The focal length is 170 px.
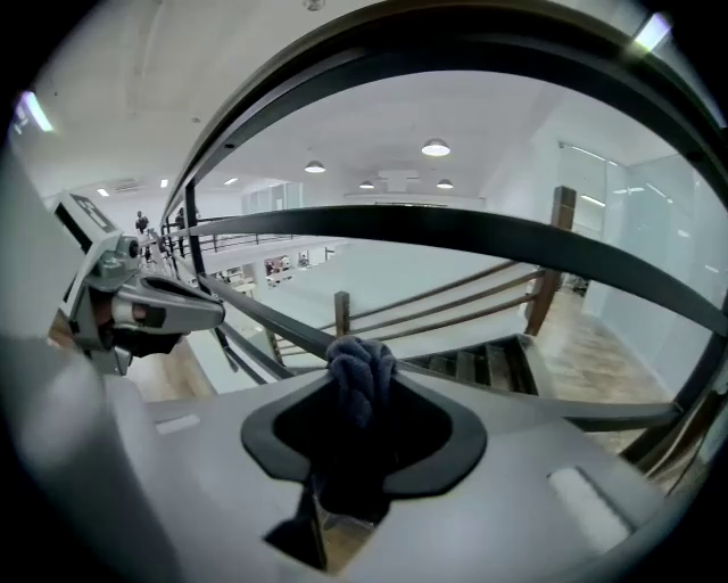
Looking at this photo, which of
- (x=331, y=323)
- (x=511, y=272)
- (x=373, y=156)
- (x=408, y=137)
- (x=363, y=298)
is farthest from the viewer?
(x=373, y=156)

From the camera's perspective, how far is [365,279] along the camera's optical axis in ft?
6.207

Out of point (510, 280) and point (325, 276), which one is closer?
point (510, 280)

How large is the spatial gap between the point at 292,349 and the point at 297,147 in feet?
18.458

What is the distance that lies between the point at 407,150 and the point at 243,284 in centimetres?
881.7

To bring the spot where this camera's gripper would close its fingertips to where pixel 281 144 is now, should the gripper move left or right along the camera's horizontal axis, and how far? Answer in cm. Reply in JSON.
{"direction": "left", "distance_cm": 245.5}

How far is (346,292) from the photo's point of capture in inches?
81.78

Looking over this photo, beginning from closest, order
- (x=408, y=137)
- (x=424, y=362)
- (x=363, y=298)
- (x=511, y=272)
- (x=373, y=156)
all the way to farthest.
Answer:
(x=511, y=272), (x=424, y=362), (x=363, y=298), (x=408, y=137), (x=373, y=156)

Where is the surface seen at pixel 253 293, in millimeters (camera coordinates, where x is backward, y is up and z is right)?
(-7219, -315, -5405)

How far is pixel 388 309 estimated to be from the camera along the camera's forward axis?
1818 mm

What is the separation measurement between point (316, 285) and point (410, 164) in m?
5.519

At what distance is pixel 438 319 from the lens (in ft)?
5.233

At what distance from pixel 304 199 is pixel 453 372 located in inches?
257.53

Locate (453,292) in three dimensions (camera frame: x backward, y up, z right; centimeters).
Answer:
(-146.0, -5.0, 77.5)

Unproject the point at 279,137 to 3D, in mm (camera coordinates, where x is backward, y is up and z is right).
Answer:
(-3577, 4176, -2474)

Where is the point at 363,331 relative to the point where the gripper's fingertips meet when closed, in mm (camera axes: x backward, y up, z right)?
(-1997, -515, -47)

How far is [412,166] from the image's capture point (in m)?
5.234

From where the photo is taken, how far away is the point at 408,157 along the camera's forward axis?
4.734 meters

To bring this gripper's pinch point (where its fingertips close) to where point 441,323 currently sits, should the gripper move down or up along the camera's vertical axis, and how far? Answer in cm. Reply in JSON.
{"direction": "down", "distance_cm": 31.4}

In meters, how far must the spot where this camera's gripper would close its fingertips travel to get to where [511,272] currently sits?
1.610

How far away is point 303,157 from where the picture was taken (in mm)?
4568

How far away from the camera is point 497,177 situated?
3.048 meters

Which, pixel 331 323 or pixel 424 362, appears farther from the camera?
pixel 331 323

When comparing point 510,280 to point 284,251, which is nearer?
point 510,280

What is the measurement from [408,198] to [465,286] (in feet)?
20.288

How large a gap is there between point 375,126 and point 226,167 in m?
3.827

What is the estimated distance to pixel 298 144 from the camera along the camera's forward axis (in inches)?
160.16
